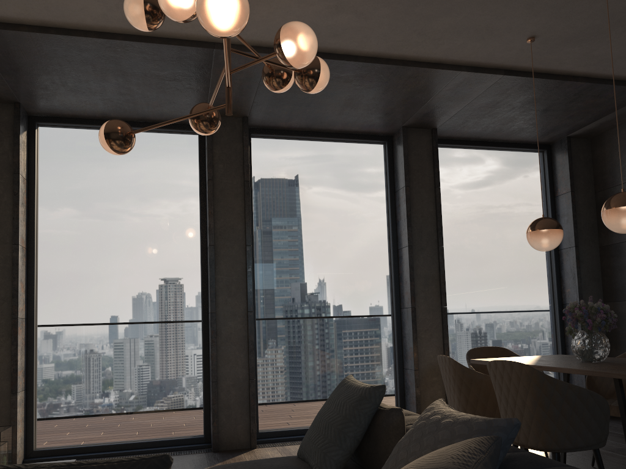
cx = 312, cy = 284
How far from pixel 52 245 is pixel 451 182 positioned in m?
3.98

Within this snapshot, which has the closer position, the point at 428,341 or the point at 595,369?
the point at 595,369

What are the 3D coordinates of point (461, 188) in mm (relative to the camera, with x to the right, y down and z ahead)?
(1592, -1027, 5796)

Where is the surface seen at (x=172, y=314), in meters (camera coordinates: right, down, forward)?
(-1.29, 0.28, 4.96)

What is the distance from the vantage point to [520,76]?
172 inches

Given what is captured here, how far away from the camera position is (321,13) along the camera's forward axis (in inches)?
137

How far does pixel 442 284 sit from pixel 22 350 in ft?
12.5

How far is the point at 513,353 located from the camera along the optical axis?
175 inches

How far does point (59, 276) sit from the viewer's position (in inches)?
187

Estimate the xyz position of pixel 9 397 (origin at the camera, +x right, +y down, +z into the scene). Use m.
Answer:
(-2.44, 0.92, 4.34)

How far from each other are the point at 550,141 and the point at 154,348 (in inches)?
186

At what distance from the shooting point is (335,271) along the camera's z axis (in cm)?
537

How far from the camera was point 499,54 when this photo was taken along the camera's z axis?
4.09m

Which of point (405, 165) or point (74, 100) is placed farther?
point (405, 165)

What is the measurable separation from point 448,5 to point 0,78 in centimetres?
330

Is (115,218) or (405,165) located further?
(405,165)

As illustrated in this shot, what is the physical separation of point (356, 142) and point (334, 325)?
74.5 inches

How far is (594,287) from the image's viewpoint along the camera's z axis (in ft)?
19.0

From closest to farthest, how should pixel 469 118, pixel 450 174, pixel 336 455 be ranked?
pixel 336 455 < pixel 469 118 < pixel 450 174

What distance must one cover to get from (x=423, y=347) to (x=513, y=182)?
7.21 feet

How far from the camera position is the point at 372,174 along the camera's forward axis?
5.56 meters

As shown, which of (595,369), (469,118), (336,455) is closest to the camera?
(336,455)

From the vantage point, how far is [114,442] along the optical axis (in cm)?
474
